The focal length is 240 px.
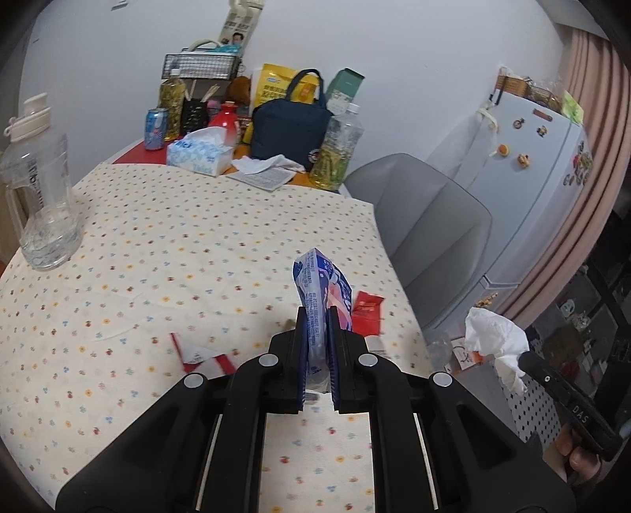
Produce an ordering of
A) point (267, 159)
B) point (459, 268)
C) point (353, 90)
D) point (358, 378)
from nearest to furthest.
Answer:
point (358, 378)
point (459, 268)
point (267, 159)
point (353, 90)

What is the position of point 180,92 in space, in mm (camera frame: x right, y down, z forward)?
(-401, -476, 521)

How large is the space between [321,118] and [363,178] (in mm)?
225

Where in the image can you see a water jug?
(38, 189)

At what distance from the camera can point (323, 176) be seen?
0.600m

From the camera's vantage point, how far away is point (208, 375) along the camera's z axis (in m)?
0.195

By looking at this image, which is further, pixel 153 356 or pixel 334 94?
pixel 334 94

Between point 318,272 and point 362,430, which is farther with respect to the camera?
point 362,430

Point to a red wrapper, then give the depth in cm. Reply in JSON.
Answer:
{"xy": [366, 311], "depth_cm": 31.9}

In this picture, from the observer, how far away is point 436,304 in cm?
55.1

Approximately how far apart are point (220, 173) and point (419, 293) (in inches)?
23.05

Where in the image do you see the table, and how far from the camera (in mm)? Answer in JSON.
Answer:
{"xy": [196, 245], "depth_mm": 319}

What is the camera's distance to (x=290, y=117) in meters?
0.558

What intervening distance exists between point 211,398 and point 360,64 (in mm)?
1059

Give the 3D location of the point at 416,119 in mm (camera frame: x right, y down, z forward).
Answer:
(459, -605, 913)

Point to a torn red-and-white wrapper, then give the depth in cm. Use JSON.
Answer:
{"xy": [196, 353], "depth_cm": 20.8}

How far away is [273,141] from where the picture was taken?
58.7 centimetres

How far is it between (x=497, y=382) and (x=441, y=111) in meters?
1.738

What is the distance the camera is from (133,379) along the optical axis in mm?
157

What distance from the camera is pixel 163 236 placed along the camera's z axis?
0.308 m

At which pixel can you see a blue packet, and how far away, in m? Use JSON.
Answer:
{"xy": [323, 292], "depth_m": 0.121}

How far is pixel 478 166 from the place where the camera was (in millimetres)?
899
